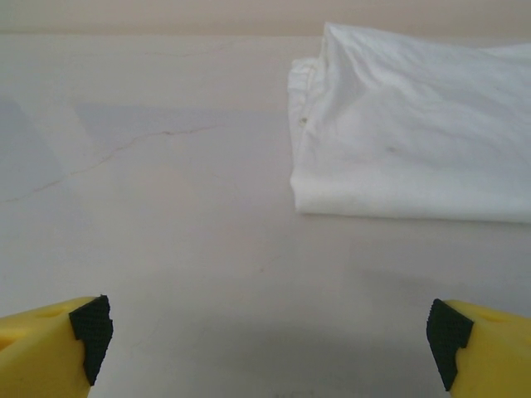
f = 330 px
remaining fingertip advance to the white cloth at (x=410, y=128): 162 mm.
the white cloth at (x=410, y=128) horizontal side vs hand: Right.
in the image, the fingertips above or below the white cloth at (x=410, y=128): Below.
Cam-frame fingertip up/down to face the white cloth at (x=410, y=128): Up.
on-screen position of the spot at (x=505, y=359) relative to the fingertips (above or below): Below.
